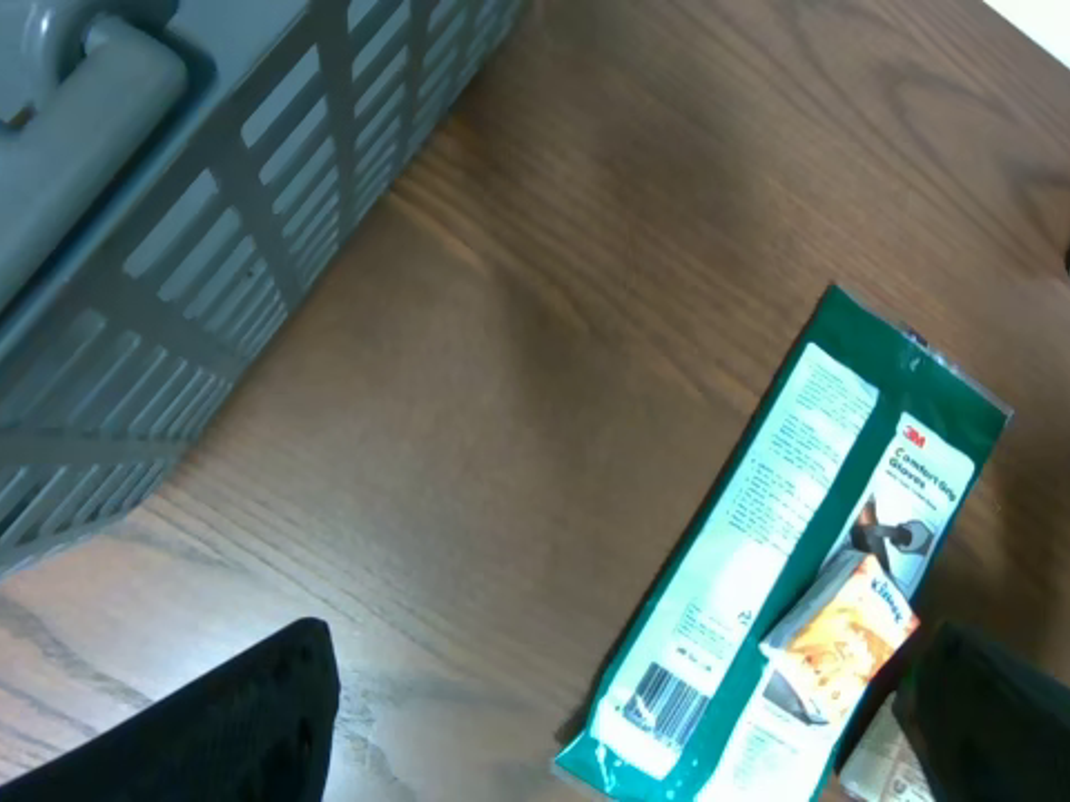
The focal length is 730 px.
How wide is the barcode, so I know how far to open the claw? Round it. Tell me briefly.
It's about 0.04 metres across.
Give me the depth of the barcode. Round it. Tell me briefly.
Roughly 0.36 metres.
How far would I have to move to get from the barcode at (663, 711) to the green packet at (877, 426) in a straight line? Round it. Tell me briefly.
I get 0.20 metres.
